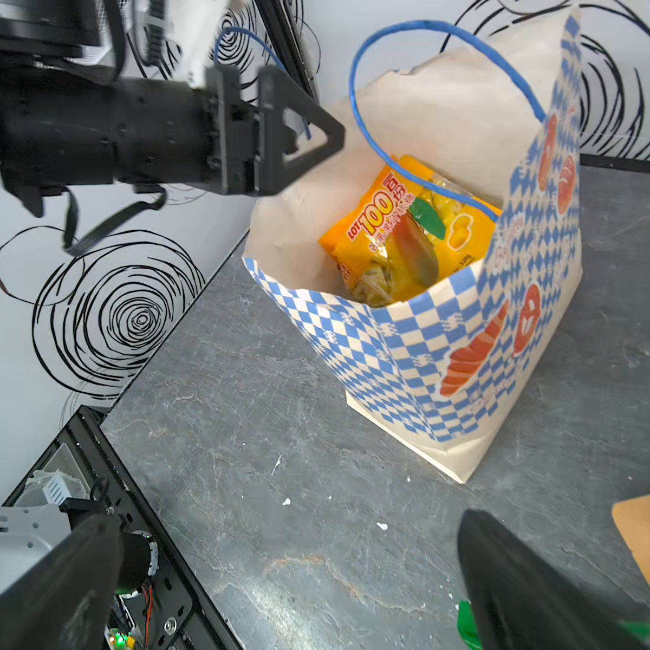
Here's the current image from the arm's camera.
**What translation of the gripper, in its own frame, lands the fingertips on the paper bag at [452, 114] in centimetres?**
right: 17.1 / up: 9.8 / forward: 35.3

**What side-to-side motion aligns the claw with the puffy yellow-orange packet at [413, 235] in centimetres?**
right: 14.0

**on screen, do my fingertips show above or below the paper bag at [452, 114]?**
Below

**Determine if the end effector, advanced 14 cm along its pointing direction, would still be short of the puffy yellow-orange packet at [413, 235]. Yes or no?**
Yes

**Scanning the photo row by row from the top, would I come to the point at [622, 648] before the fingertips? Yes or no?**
No

